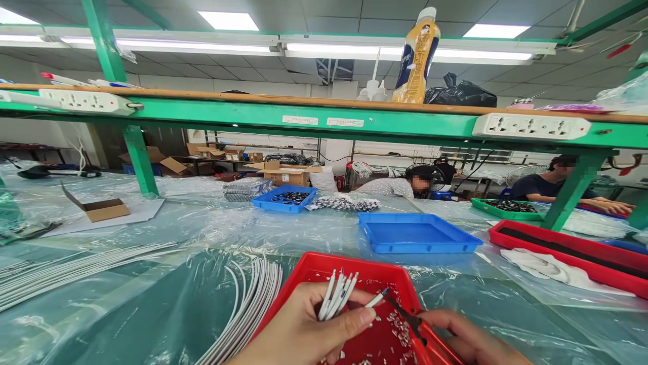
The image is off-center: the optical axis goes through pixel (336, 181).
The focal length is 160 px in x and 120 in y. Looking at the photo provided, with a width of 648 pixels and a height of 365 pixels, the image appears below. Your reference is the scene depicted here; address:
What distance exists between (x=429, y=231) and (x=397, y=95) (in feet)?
2.19

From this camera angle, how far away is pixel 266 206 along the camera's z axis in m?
0.76

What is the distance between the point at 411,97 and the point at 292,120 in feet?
0.82

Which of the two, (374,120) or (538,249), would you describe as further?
(538,249)

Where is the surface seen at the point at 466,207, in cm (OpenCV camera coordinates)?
(83.9, 22.5, 101.7)

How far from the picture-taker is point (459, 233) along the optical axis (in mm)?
601

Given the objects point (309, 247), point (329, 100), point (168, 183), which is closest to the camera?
point (329, 100)

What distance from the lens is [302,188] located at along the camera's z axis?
3.478ft

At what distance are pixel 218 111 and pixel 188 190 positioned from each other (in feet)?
3.02

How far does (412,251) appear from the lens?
19.82 inches

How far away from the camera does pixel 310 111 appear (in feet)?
1.06

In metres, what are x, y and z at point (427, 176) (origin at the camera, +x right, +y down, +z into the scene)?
(0.684, -0.046, 1.188)

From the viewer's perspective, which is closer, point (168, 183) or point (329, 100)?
point (329, 100)

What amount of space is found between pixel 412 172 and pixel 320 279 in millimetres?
1160

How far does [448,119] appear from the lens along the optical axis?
31.4 centimetres

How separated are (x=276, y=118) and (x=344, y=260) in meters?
0.46

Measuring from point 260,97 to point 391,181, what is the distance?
1089mm

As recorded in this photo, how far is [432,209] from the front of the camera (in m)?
0.95

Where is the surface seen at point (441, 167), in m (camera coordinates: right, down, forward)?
(1.719, -0.307, 2.570)

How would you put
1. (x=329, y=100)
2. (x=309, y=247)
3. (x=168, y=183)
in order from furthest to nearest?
(x=168, y=183)
(x=309, y=247)
(x=329, y=100)

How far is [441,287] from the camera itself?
14.78 inches

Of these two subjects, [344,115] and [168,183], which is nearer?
[344,115]

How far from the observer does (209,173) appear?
3.52m
